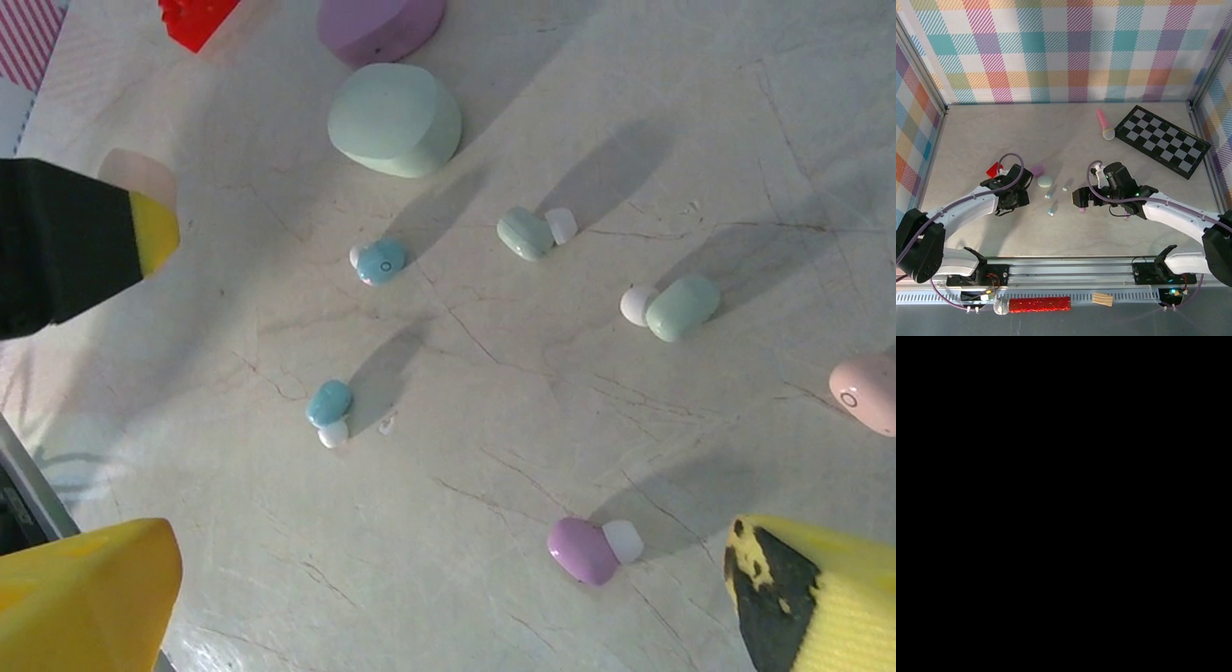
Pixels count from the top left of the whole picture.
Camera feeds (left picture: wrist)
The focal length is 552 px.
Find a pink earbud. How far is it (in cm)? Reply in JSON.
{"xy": [869, 396], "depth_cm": 13.2}
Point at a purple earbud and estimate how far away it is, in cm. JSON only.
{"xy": [581, 551], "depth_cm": 16.2}
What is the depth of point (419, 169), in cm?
22.6
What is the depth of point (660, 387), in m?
0.17
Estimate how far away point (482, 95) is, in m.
0.23
